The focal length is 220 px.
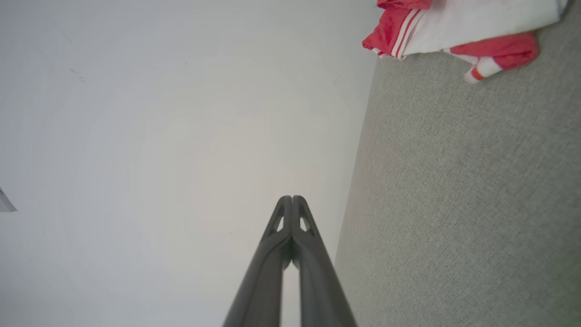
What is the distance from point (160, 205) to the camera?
0.645 m

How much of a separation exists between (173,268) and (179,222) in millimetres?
197

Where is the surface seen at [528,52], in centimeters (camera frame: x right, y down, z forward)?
(12.3, -5.7, 10.9)

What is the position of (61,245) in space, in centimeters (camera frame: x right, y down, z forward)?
(-72.8, 26.1, 68.4)

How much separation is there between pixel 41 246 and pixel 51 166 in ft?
0.987

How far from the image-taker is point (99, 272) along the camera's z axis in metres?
0.736

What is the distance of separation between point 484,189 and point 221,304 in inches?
36.82

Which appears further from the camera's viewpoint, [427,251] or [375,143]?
[375,143]

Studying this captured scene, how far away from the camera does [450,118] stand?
16.6 cm

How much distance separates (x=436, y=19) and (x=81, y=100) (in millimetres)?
707

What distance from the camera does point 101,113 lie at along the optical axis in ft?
1.754

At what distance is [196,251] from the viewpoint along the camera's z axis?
2.358 ft

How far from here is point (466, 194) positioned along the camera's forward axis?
0.151 m

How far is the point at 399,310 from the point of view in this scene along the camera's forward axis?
234 mm

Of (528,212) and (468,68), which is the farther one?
(468,68)

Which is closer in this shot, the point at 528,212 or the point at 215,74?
the point at 528,212

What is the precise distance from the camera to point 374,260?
0.966 ft
